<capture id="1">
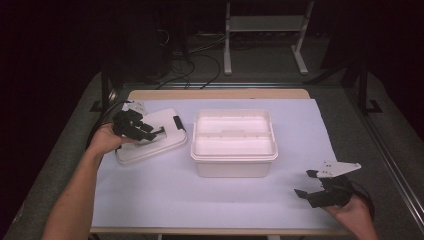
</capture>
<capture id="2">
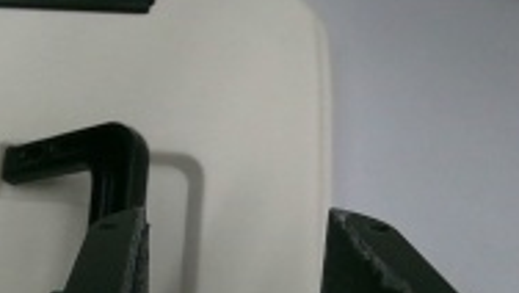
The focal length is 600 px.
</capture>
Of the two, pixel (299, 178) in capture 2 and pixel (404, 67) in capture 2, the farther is pixel (404, 67) in capture 2.
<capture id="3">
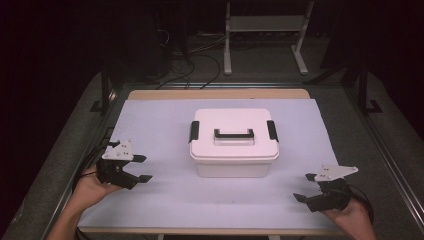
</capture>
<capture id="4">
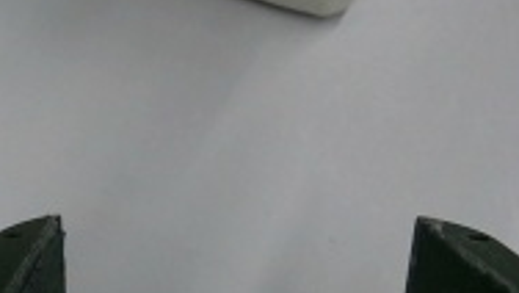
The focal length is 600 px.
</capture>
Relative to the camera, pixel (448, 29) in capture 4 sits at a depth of 0.252 metres.
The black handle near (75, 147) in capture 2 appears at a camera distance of 0.152 metres.
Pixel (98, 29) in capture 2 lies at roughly 0.181 metres from the camera.
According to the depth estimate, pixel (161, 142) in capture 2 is 0.170 metres from the camera.
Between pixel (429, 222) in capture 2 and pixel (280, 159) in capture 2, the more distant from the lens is pixel (429, 222) in capture 2.
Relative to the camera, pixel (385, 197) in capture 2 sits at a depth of 0.199 metres.
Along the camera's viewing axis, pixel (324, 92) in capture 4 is 0.234 metres out.
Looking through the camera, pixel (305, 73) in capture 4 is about 0.239 metres away.
